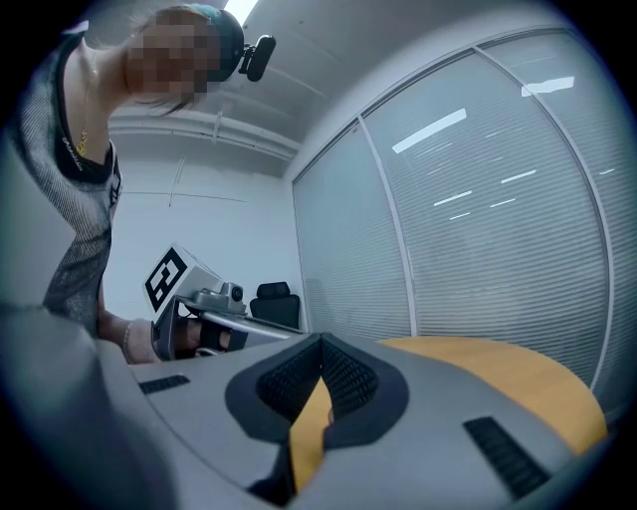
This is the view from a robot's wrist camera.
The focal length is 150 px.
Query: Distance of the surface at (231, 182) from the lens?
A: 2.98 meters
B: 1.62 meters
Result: B
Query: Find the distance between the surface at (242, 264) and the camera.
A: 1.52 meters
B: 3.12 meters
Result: A
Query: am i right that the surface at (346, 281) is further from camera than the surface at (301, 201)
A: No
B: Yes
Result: A
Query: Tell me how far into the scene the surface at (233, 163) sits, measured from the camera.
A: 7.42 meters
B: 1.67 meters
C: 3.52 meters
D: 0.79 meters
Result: B
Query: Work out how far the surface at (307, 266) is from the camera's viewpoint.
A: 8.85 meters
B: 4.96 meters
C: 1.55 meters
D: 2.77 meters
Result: C
